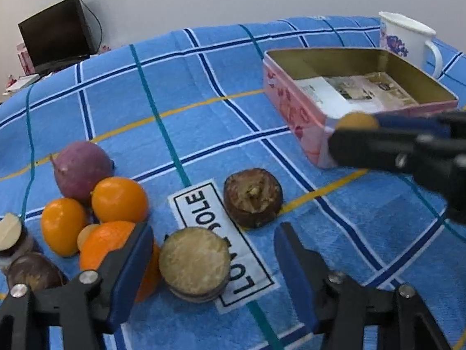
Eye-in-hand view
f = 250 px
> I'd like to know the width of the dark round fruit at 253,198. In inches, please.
The dark round fruit at 253,198: about 1.5 in.
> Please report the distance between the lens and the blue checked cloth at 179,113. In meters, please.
About 0.267 m.
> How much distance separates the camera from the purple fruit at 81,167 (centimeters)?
About 16.3 cm from the camera.
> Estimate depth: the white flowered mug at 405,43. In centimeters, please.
24.5 cm, roughly.
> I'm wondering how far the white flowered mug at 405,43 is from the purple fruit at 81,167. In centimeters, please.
Estimated: 41.2 cm.
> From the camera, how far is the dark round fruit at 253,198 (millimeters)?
154 mm, roughly.
